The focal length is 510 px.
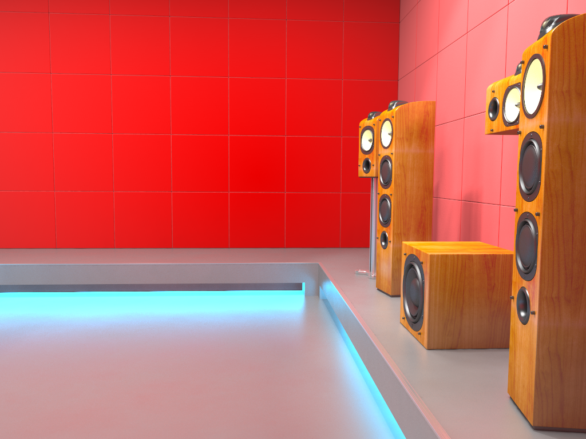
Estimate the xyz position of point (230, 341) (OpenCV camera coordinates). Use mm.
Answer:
(-335, 658, 2734)

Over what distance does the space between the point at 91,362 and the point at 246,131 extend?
2.57m

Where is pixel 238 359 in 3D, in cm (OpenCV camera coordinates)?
(-27, 68, 247)

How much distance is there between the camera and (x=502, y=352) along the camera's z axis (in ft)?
6.09

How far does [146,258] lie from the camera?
395cm

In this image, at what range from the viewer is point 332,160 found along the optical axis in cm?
453

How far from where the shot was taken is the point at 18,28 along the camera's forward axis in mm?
4261

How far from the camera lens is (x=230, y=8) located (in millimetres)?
4364

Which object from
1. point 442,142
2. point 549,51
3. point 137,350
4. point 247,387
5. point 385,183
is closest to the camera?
point 549,51

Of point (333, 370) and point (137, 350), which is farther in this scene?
point (137, 350)

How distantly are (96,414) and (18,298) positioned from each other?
2.19 metres

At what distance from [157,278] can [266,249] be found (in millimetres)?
1087

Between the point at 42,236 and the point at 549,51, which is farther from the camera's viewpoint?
the point at 42,236

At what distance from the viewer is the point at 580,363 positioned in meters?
1.26

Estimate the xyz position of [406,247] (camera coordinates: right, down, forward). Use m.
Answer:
(0.48, 0.12, 2.15)

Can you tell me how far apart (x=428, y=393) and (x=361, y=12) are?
3752 millimetres

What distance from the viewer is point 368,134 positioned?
10.6 ft

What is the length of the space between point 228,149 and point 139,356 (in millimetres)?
2356

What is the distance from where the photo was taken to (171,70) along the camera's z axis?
4.37m

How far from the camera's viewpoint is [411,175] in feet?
8.77

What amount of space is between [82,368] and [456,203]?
2.30 m

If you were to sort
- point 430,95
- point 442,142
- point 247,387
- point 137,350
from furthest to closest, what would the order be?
point 430,95
point 442,142
point 137,350
point 247,387

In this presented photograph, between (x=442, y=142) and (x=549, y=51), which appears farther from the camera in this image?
(x=442, y=142)
